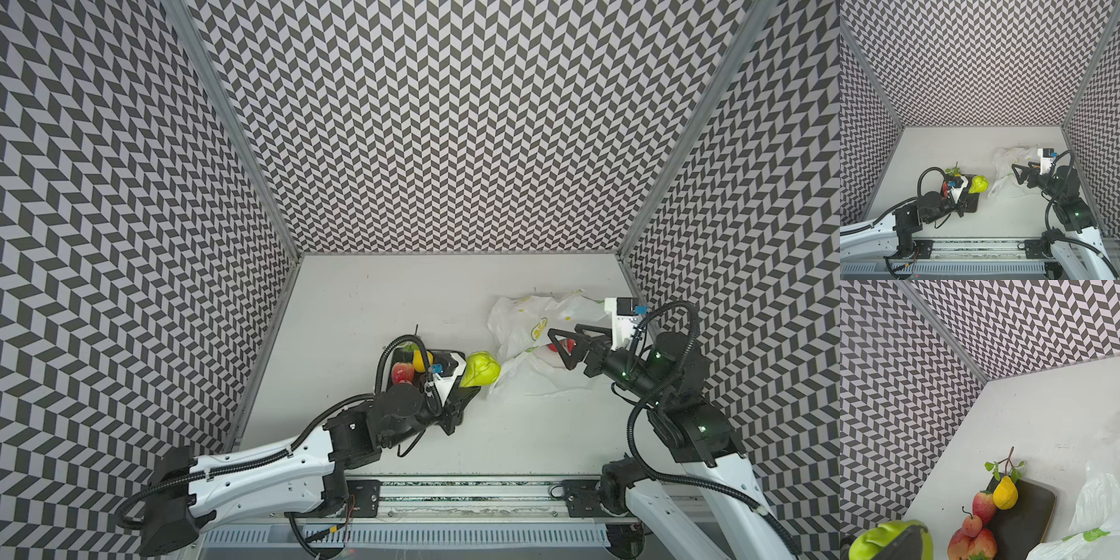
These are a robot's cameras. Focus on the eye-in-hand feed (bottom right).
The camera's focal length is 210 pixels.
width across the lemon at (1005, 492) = 5cm
